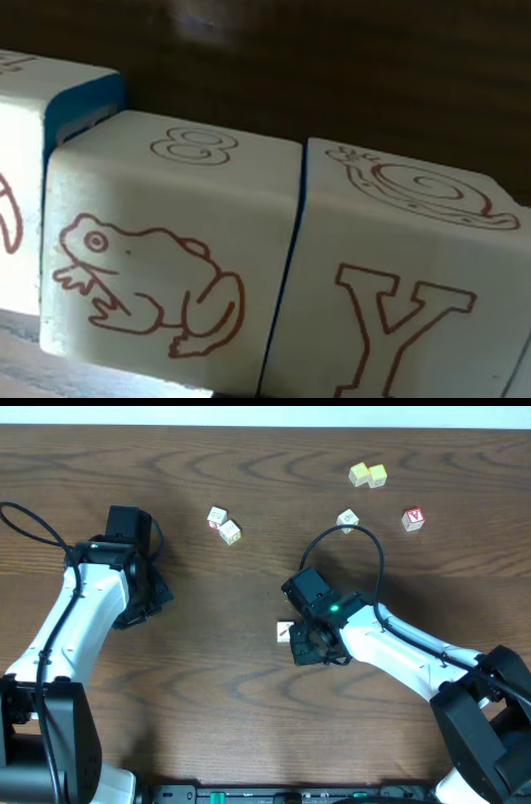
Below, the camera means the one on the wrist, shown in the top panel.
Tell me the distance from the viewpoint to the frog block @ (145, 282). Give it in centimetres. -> 6.6 cm
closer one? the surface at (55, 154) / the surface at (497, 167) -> The surface at (55, 154)
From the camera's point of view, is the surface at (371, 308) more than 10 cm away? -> No
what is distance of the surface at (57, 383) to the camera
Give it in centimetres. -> 11.0 cm
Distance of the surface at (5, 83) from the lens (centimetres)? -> 6.5 cm
